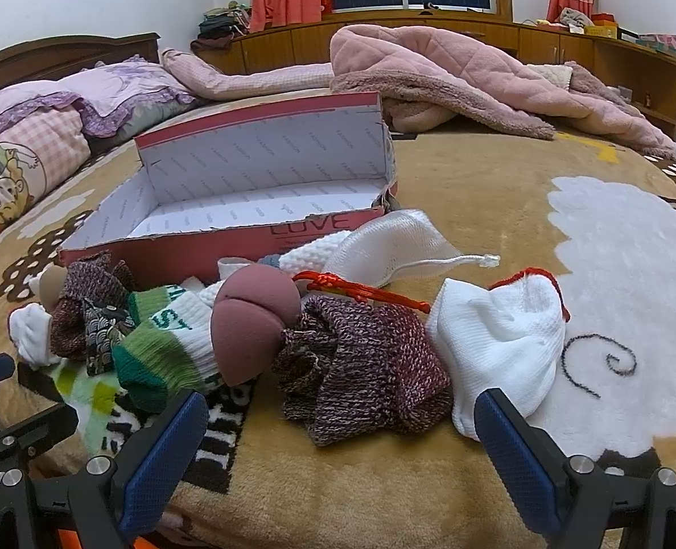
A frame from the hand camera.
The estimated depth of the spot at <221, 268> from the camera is 20.2 cm.
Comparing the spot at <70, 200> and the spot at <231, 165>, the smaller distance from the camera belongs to the spot at <231, 165>.
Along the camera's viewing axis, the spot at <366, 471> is 12.5 cm out.
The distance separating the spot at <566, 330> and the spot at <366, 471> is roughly 13.1 cm.
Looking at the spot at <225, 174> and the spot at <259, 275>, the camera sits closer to the spot at <259, 275>.
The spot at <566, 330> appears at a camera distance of 16.3 cm.
